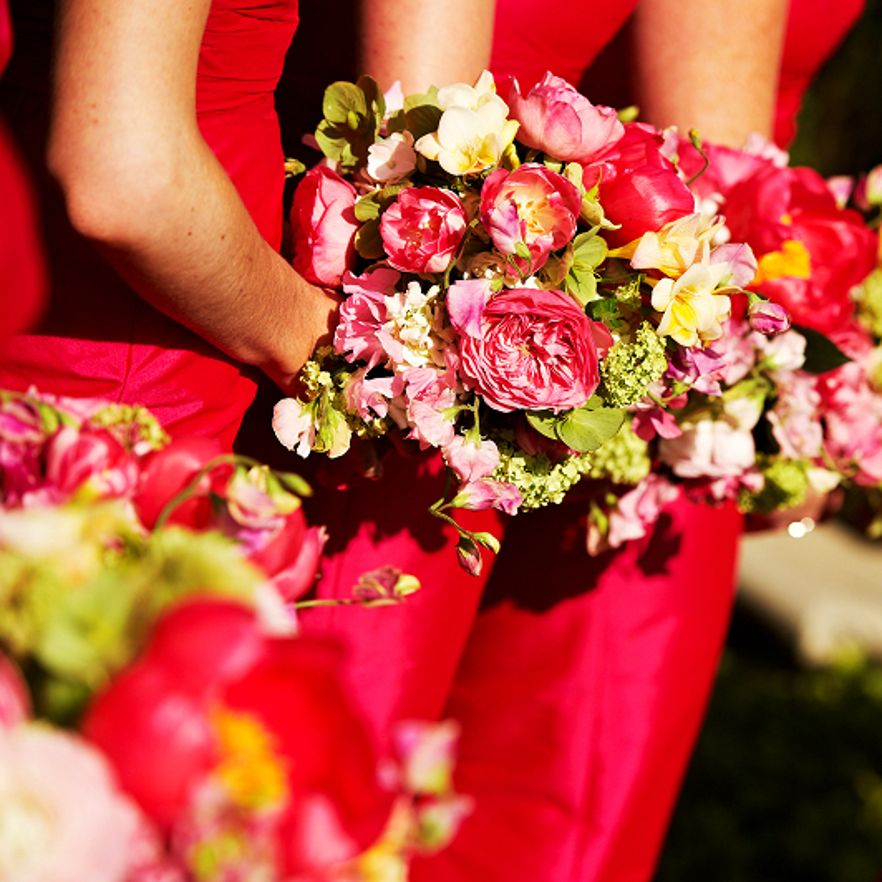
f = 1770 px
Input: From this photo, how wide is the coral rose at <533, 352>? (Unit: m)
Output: Roughly 0.072 m
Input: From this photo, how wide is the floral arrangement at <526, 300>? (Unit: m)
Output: Roughly 0.237 m
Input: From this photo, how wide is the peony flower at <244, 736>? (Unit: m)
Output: Roughly 0.106 m
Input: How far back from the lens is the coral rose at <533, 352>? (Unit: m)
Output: Roughly 0.926 m
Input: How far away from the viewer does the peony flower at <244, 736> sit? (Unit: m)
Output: Roughly 0.629 m
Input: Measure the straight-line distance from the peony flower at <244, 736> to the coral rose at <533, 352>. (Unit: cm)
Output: Roughly 34.7 cm
